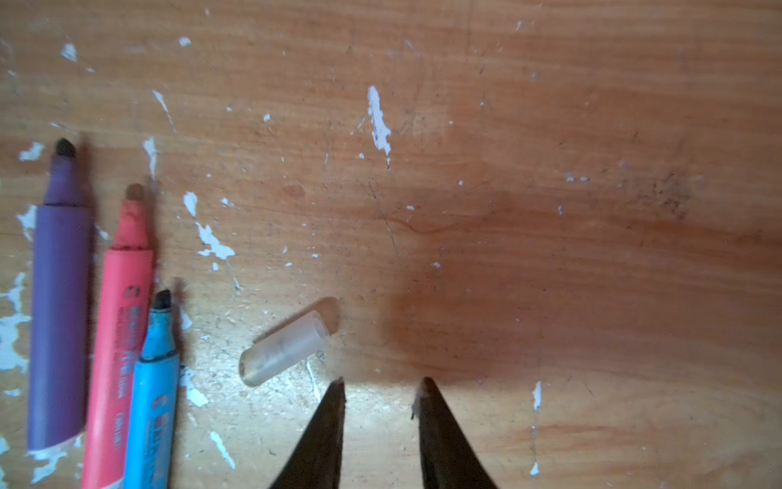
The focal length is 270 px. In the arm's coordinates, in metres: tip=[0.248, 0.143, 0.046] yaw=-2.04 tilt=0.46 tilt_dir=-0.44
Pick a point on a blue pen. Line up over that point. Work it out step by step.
Blue pen: at (152, 381)
Going straight down, the gripper lands at: (380, 353)
Offset right in the picture ≈ -0.093 m
Offset up in the picture ≈ -0.005 m
Picture right, in the arm's axes = (cos(yaw), sin(yaw)) = (cos(-2.04), sin(-2.04)) = (-0.452, -0.892)
Picture up, in the arm's axes = (-sin(yaw), cos(yaw)) = (0.892, -0.452)
Move = offset right × picture right + offset up × picture up = -0.093 × (-0.452, -0.892) + (-0.005) × (0.892, -0.452) = (0.038, 0.085) m
New position = tip + move = (0.248, 0.143) + (0.038, 0.085) = (0.286, 0.228) m
Length of the move = √(0.038² + 0.085²) = 0.093 m
Lined up before moving (within 0.02 m)? 0.093 ≥ 0.02, so no
